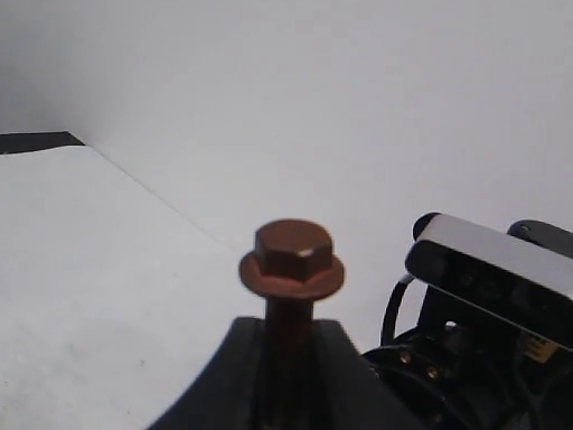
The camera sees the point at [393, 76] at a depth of sixty-five centimetres.
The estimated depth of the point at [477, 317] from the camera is twenty-three centimetres.
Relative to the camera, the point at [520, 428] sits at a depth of twenty-three centimetres.
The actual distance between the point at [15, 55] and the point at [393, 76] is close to sixty centimetres.
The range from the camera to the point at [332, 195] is seventy-three centimetres.
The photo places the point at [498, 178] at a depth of sixty-four centimetres.
